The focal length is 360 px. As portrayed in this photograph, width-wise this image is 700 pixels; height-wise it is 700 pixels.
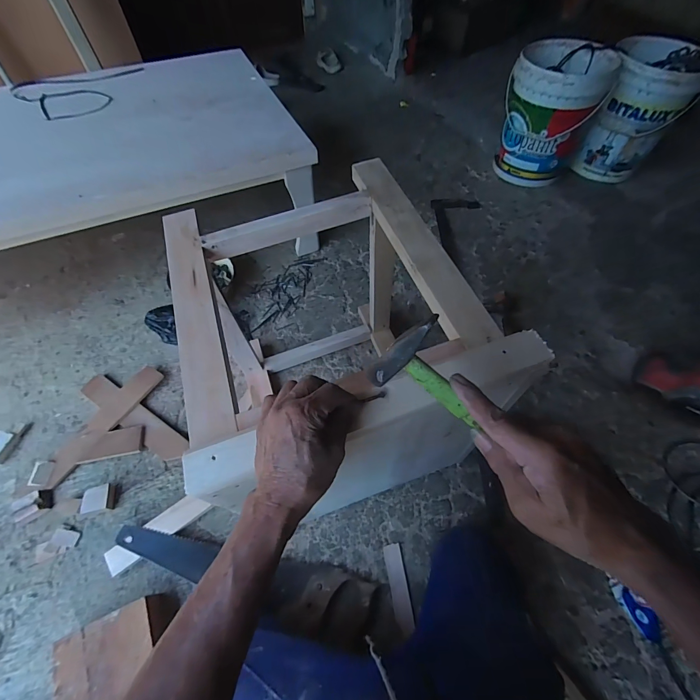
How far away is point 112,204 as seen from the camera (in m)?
0.810

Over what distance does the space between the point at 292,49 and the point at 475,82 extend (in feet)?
3.901

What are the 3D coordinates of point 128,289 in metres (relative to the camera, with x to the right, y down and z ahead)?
(-0.689, -0.187, 1.108)

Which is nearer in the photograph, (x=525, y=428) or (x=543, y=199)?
(x=525, y=428)

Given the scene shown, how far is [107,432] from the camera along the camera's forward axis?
845 millimetres

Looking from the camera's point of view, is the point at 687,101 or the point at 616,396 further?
the point at 687,101

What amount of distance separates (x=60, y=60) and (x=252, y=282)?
1343 mm

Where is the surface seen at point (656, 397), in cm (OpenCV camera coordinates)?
(77.7, 12.1, 90.5)

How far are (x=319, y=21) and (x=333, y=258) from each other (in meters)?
1.936

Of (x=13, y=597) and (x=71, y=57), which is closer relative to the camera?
(x=13, y=597)

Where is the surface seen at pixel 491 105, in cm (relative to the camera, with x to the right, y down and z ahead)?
(66.3, -114.9, 167.6)

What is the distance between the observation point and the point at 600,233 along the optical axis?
1202mm

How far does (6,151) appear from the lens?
93.0 centimetres

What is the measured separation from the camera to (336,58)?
78.31 inches

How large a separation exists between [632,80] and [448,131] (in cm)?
65.0

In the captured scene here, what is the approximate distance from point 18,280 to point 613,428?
1.751 m

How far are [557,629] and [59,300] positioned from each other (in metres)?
1.509

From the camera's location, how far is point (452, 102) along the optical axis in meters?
1.691

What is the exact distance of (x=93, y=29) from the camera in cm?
135.6

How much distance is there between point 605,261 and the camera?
112.6 cm

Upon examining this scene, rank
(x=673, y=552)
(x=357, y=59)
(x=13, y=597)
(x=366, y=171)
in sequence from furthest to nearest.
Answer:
(x=357, y=59) → (x=13, y=597) → (x=366, y=171) → (x=673, y=552)

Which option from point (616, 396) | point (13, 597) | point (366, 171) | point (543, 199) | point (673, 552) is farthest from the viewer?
point (543, 199)

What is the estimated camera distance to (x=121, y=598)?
69.0cm
